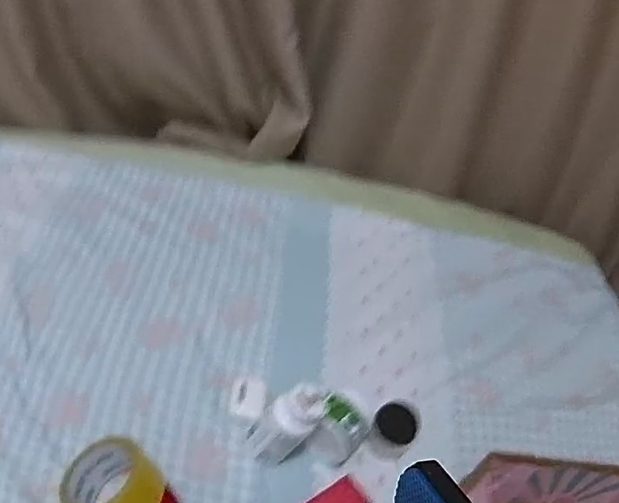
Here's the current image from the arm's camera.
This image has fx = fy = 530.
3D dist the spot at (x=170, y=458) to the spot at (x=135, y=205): 45.4 cm
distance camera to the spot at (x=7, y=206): 76.6 cm
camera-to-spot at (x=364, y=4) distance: 86.4 cm
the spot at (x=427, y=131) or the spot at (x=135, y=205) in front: The spot at (x=135, y=205)
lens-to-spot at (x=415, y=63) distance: 95.2 cm
